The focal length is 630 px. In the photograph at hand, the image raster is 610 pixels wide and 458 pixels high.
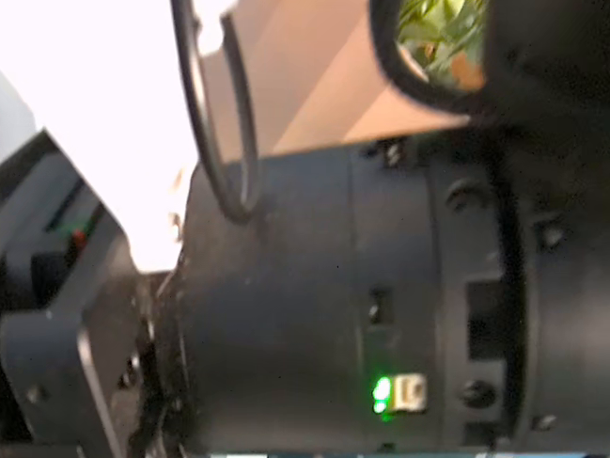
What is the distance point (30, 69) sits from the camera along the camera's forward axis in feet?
0.251

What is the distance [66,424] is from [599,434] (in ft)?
0.244

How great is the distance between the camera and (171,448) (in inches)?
3.84

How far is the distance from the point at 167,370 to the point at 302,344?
0.021 meters

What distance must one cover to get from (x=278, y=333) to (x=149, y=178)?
29 mm

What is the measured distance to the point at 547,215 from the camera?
97 millimetres

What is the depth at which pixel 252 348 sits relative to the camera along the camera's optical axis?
0.318 ft

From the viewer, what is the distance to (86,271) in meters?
0.080

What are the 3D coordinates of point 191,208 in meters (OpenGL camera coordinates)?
(-0.019, 0.003, -0.103)

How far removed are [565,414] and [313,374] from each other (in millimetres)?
34

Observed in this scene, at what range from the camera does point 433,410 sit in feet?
0.324

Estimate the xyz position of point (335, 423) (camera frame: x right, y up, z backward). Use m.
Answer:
(0.004, -0.028, -0.100)

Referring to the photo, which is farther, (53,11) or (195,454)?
(195,454)

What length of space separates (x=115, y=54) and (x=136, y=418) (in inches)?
1.91

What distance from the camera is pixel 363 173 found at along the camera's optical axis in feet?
0.348

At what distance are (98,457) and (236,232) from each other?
0.129 ft

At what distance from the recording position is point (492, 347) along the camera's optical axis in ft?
0.325

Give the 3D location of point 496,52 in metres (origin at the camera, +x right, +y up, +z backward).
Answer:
(0.021, 0.019, -0.089)

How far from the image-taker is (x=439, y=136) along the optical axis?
11.0cm
